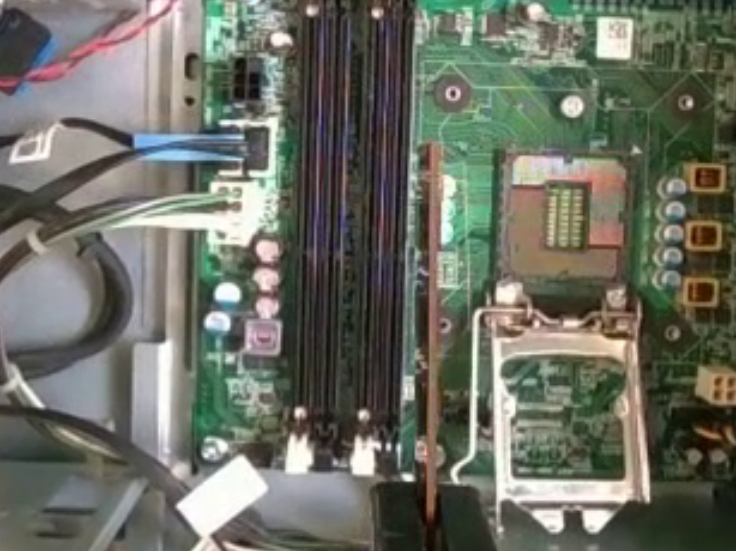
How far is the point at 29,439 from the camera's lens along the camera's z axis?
321 mm

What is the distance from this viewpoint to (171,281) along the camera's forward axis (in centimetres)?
31.4

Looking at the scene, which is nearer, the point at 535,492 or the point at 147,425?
the point at 535,492

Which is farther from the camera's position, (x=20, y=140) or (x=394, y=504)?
(x=20, y=140)

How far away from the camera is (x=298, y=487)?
1.059 ft

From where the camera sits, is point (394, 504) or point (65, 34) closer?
point (394, 504)

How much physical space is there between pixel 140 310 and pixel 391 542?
0.202m

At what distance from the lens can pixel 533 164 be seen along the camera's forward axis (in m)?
0.303

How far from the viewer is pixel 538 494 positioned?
0.294 metres

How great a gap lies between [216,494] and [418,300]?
0.087 m

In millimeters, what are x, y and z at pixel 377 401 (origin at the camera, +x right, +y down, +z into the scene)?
(3, 40, 308)

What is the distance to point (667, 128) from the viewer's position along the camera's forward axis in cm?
30.5

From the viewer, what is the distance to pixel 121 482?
11.29 inches

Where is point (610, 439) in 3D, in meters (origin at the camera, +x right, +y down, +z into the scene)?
(0.080, 0.054, 0.317)

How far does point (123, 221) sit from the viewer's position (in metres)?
0.256

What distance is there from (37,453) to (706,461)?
0.225 metres

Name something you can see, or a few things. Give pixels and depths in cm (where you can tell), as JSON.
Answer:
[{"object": "processor socket", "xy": [562, 216], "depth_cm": 30.7}, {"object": "ram", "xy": [430, 334]}]

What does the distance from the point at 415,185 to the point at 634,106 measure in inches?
2.98
